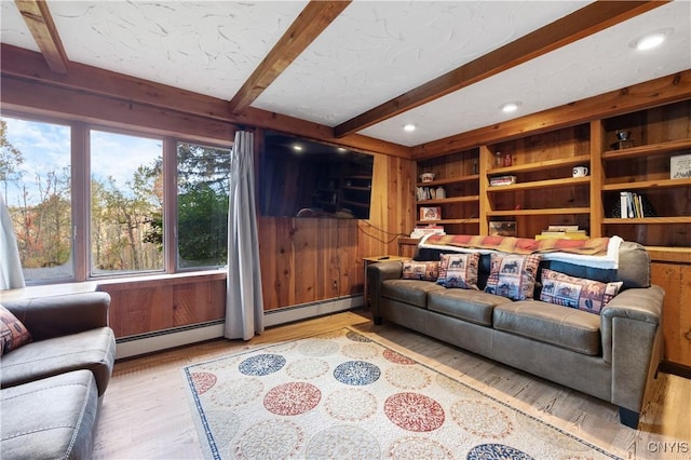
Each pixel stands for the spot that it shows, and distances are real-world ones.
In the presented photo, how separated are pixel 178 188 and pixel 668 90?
4222mm

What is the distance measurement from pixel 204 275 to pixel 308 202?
1.26m

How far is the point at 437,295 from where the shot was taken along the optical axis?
2670 millimetres

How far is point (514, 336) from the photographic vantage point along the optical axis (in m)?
2.15

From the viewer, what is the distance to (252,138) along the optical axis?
9.66 ft

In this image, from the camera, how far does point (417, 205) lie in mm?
4598

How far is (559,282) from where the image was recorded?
233cm

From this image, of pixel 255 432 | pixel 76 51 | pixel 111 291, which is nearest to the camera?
pixel 255 432

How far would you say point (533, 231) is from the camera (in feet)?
11.4

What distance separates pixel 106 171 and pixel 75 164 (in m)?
0.20

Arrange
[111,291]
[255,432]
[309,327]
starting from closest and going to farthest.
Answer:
1. [255,432]
2. [111,291]
3. [309,327]

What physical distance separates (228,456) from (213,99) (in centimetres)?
271

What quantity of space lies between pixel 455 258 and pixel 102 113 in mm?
3378

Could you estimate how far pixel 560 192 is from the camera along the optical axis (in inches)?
128

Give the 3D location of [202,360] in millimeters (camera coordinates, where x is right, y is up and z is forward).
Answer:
(-1197, -1089, 2445)

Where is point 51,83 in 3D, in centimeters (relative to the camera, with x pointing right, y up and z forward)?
(-214, 106, 212)

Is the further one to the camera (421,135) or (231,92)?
(421,135)

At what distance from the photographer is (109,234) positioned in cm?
253

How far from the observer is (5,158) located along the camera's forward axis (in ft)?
7.08

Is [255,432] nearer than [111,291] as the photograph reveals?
Yes

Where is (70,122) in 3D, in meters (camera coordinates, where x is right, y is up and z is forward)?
(-2.23, 0.87, 2.37)

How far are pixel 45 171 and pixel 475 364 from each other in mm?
3746
